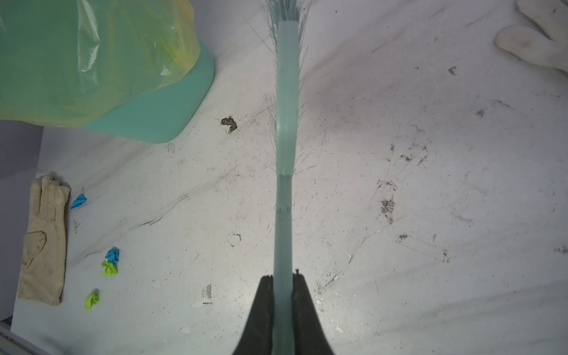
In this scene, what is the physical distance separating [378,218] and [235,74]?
29.3 cm

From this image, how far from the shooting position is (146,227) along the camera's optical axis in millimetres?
354

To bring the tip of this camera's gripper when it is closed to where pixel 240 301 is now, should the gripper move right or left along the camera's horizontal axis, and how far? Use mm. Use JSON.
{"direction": "left", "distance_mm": 56}

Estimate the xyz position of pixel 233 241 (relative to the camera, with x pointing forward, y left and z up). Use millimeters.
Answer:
(300, 70, -98)

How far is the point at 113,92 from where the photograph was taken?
0.684 feet

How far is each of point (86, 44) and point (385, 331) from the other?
403 millimetres

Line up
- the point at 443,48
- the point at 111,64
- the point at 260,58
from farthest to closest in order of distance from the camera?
1. the point at 260,58
2. the point at 443,48
3. the point at 111,64

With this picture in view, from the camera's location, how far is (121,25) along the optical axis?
0.599 feet

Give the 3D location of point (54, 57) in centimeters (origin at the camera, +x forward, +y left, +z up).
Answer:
(16.4, 18.6, 8.8)

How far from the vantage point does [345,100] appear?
0.271 metres

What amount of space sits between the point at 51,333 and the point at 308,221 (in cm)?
57.2

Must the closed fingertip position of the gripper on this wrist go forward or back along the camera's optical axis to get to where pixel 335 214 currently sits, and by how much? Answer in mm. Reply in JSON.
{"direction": "forward", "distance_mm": 166}

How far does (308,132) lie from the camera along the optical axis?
0.925ft

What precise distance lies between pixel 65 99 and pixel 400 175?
1.168 feet

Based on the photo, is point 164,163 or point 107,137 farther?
point 107,137

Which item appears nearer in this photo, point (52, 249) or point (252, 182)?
point (252, 182)

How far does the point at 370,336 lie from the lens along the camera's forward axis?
234mm

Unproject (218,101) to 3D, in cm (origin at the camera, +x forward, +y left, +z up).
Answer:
(33.5, 10.4, 11.0)

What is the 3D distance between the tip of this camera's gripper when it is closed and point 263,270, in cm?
20.4

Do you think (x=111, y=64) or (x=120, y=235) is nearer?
(x=111, y=64)

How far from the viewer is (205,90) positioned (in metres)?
0.332

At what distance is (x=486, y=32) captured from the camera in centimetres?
23.0

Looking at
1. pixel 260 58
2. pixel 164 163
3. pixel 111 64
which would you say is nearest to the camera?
pixel 111 64

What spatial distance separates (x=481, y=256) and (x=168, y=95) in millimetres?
416

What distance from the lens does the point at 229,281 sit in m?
0.295

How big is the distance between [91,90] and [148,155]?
0.192 m

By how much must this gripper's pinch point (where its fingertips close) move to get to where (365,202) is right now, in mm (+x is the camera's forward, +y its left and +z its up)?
(156, -107, 14)
